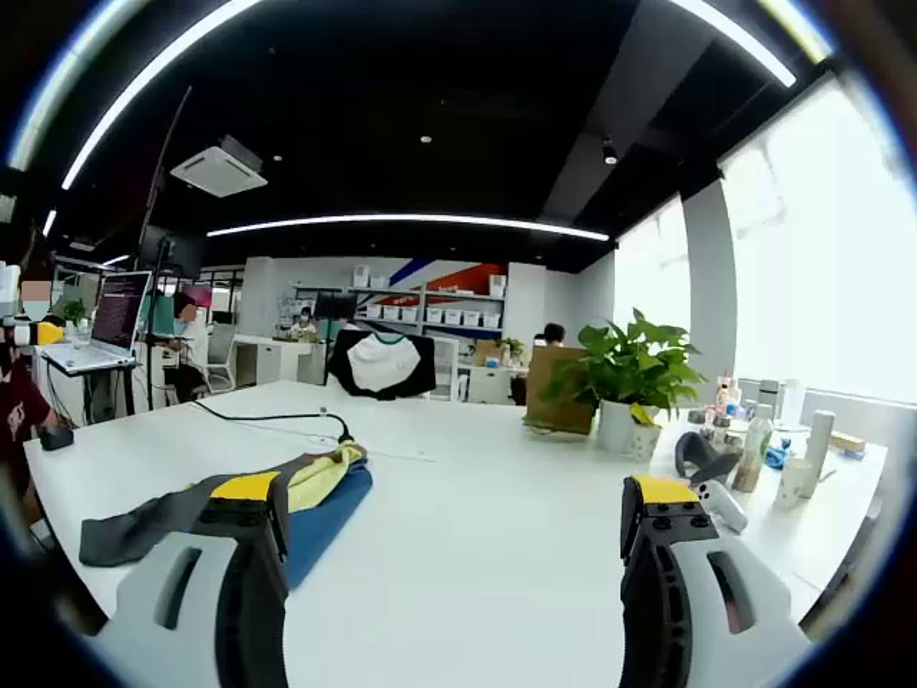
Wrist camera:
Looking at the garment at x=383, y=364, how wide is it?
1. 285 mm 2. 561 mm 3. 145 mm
1. 285 mm
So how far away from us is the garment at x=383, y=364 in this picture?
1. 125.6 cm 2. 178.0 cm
1. 125.6 cm
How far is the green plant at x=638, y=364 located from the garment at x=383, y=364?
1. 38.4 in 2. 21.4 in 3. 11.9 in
1. 38.4 in
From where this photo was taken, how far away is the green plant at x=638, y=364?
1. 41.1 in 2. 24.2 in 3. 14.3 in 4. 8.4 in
2. 24.2 in
